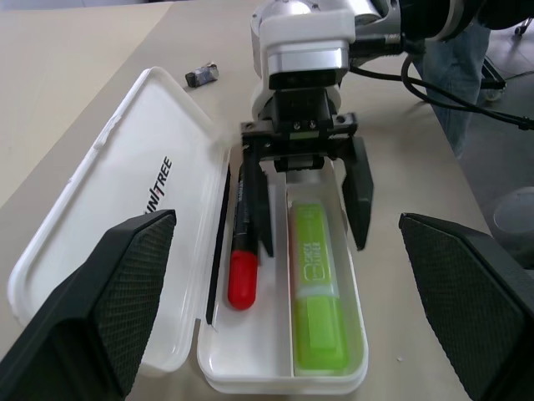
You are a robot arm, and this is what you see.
As the crow flies, the lime-green marker near (319,337) to the red marker near (244,259) is six centimetres.
